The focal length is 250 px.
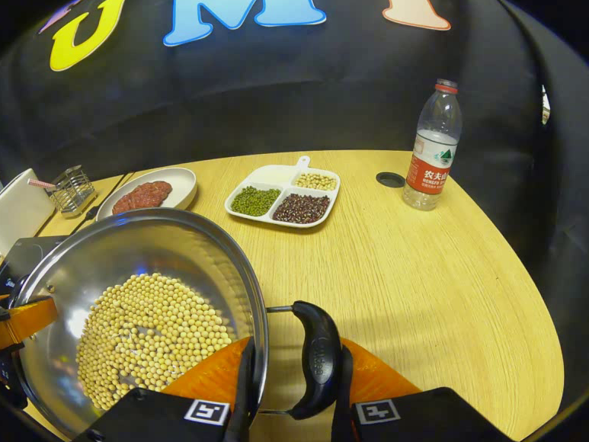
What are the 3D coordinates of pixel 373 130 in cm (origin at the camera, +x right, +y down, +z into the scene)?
(18.6, -24.3, 52.1)

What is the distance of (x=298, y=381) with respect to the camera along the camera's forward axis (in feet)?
0.556

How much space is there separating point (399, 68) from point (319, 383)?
0.619 meters

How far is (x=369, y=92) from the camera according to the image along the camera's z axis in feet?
1.511

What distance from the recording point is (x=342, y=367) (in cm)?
9.2

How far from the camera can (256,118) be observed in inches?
19.80

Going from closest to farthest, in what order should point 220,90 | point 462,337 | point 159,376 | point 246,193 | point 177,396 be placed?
point 177,396, point 159,376, point 462,337, point 246,193, point 220,90

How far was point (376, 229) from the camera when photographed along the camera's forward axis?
0.325 m

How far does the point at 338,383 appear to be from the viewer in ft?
0.274

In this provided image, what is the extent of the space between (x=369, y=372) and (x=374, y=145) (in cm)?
56.4

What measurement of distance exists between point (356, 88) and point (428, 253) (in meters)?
0.418

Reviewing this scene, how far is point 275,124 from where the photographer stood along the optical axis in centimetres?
51.4

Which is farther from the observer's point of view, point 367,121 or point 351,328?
point 367,121

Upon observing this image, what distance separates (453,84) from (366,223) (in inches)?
10.58

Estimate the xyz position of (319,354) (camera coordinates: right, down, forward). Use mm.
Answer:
(12, 70, 97)

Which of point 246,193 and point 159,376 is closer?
point 159,376

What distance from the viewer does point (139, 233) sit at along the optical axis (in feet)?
0.698

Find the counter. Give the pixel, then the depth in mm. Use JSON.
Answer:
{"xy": [411, 276], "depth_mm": 257}
